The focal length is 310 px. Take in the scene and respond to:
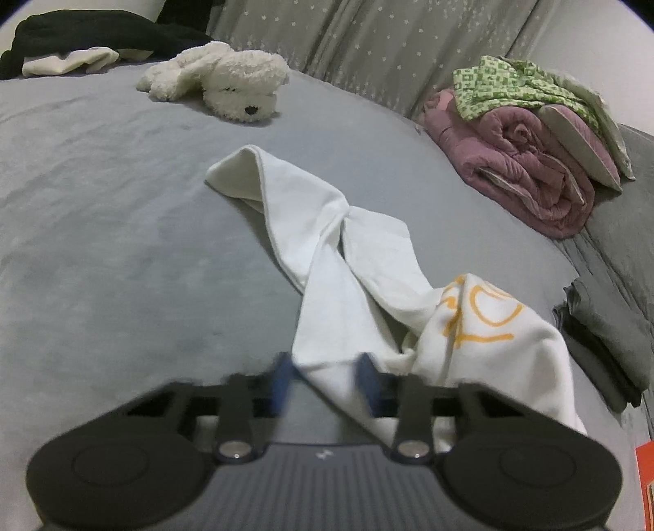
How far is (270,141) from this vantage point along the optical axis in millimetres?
382

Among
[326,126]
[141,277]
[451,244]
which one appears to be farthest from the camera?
[326,126]

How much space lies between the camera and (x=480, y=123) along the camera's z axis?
694mm

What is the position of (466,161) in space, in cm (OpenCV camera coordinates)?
(38.2, -34.0, 71.1)

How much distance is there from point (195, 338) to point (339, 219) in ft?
0.504

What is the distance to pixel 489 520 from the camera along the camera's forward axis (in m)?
0.035

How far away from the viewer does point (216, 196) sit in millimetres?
244

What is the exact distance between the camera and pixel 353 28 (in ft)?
5.086

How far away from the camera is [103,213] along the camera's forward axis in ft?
0.582

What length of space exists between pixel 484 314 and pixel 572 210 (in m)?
0.945

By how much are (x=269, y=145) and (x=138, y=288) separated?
289 millimetres

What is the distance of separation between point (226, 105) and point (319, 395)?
1.361ft

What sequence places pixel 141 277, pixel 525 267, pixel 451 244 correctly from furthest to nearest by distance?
pixel 525 267
pixel 451 244
pixel 141 277

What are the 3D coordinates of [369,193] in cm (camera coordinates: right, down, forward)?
(5.8, -12.1, 38.0)

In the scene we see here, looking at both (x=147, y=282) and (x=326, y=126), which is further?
(x=326, y=126)

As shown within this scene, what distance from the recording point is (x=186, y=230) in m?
0.202

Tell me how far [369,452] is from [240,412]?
1.43 inches

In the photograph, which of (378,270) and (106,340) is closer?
(106,340)

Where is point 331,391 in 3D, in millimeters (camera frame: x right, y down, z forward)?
(4, 54, 152)

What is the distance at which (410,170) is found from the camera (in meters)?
0.548

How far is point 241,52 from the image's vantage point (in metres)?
0.344

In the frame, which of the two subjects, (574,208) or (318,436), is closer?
(318,436)

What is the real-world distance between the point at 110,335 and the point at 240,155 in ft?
0.563
